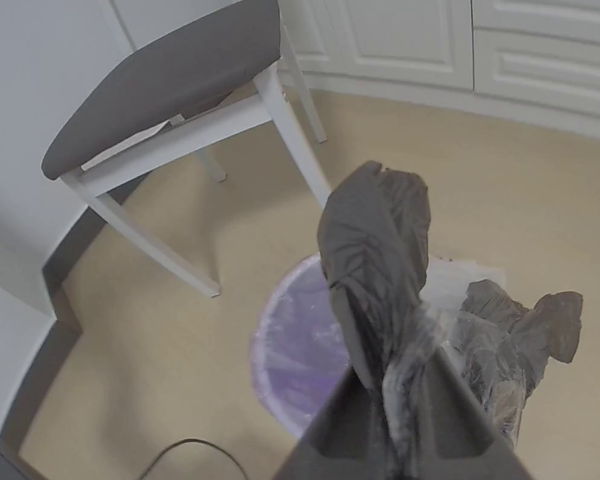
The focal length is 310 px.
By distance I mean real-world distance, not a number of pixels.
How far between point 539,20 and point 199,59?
24.26 inches

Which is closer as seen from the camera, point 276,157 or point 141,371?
point 141,371

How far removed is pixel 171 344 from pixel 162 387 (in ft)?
0.317

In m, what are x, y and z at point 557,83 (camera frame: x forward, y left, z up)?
(0.466, -0.549, 0.331)

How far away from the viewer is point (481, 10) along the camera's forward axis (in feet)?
1.479

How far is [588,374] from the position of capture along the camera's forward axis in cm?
34.4

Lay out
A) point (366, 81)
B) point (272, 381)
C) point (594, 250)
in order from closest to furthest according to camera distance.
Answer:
point (272, 381) < point (594, 250) < point (366, 81)

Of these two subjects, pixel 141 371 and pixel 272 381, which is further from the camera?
pixel 141 371

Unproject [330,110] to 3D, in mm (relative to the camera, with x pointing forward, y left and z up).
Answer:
(943, -84, 408)

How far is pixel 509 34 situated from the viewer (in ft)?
1.484

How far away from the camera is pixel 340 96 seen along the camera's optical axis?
0.968m

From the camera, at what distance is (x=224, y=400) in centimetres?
60.5

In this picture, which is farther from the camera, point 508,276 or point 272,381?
point 508,276

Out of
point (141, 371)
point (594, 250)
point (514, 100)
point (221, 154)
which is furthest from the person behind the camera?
point (221, 154)

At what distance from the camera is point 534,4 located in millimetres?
365

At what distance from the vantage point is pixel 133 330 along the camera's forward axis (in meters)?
0.793

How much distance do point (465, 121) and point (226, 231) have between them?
69.4cm

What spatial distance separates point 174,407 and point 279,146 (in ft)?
2.389

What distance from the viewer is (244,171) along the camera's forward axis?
0.939 metres

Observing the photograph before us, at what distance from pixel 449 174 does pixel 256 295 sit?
50.5 centimetres

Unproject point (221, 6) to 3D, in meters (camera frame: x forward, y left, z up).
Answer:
(1.050, 0.367, 0.882)

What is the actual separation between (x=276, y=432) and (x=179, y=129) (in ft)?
1.652

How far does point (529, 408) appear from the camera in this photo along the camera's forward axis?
1.226ft
